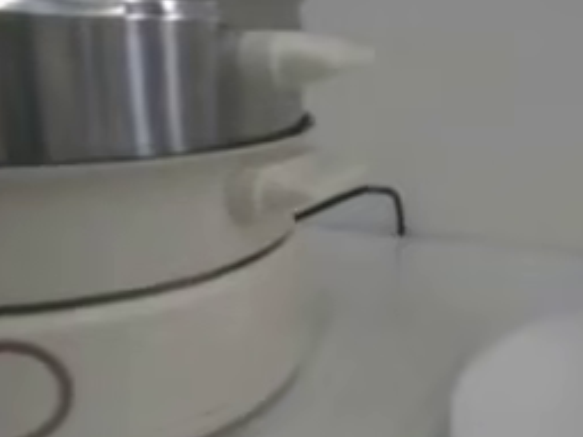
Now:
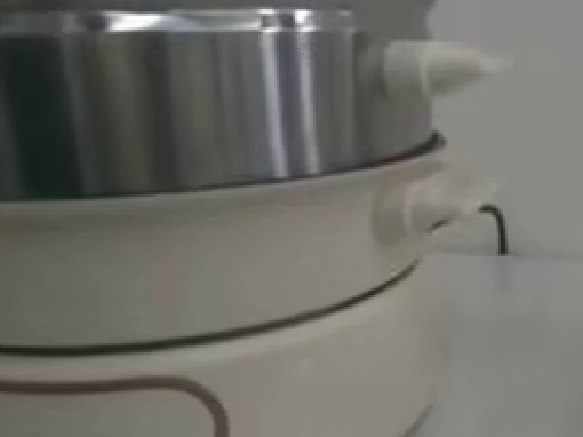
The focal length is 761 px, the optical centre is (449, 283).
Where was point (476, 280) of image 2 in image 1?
[352, 257]
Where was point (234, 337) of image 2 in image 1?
[87, 306]
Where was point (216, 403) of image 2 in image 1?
[61, 368]
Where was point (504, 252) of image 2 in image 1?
[398, 231]
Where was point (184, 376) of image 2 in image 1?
[30, 341]
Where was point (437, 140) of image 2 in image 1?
[307, 124]
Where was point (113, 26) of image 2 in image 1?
out of view
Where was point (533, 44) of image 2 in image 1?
[427, 37]
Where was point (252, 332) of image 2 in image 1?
[106, 302]
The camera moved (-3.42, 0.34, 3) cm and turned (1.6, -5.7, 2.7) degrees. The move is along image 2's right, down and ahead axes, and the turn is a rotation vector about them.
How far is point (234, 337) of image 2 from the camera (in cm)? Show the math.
Same point in image 1: (87, 306)
Lens distortion: small
With the camera's turn undone = (87, 306) rotated by (-1.6, 5.7, -2.7) degrees = (177, 341)
Shift in x = 177 - 234 = -57 px
Pixels from centre = 177 - 449 = -272 px
Depth = (focal length · move right - pixels from centre · move ahead) / shift = (761 · (-3.42) - (-272) · 3) / (-57) = (-2602.62 - (-816)) / (-57) = -1786.62 / (-57) = 31.3 cm
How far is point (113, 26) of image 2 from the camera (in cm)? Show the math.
Same point in image 1: out of view, so can't triangulate
Depth by eye ≈ 25.8 cm
